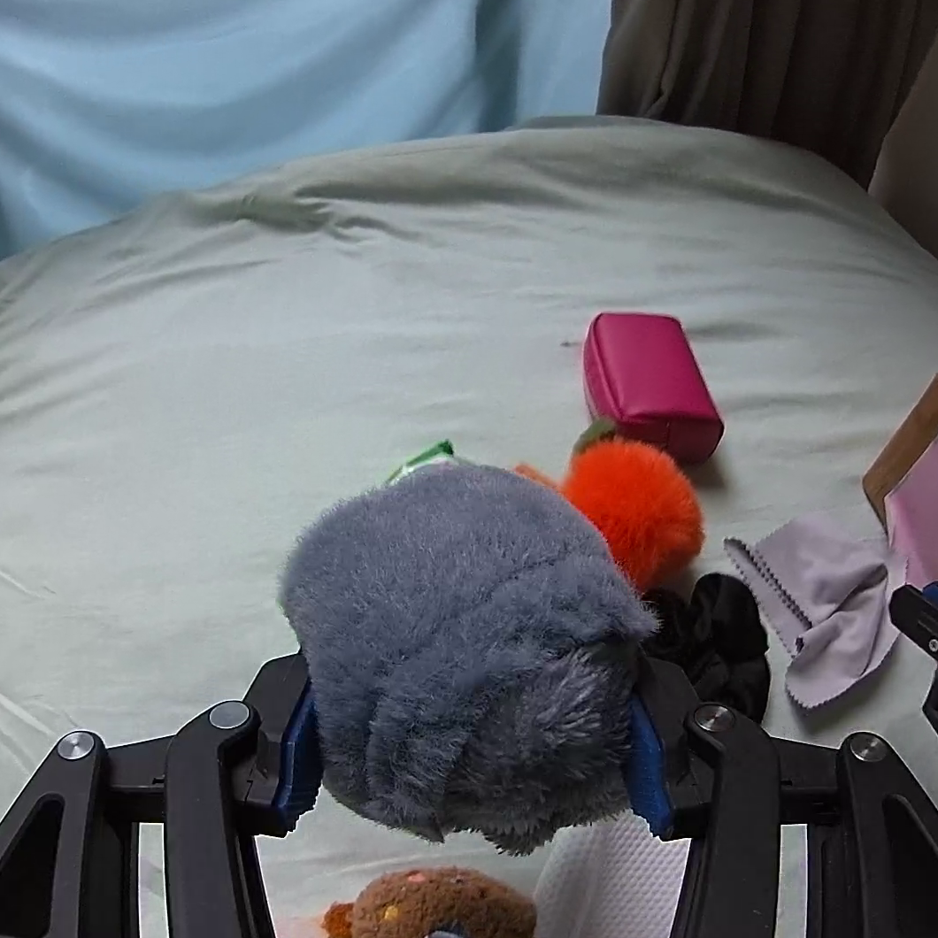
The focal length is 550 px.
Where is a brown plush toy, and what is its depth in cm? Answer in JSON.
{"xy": [436, 930], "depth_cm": 13.8}
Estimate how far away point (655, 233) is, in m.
0.460
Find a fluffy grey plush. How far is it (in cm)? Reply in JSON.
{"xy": [465, 622], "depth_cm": 8.7}
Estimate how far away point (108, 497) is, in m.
0.284
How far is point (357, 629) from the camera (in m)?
0.089
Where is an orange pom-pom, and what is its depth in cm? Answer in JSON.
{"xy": [628, 487], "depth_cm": 23.1}
